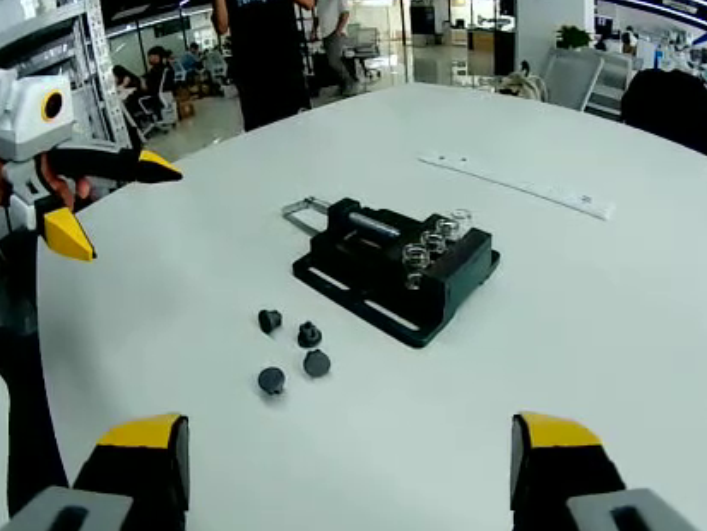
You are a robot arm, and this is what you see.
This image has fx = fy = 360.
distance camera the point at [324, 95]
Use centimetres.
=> I'd estimate 411.7 cm.
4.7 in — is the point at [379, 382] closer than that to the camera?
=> nope
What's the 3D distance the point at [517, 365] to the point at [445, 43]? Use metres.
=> That's roughly 6.126 m.
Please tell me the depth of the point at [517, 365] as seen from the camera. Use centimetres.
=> Roughly 23.5 cm from the viewpoint.
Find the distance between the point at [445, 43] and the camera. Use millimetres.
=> I'd estimate 4949 mm.
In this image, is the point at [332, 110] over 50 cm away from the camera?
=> yep
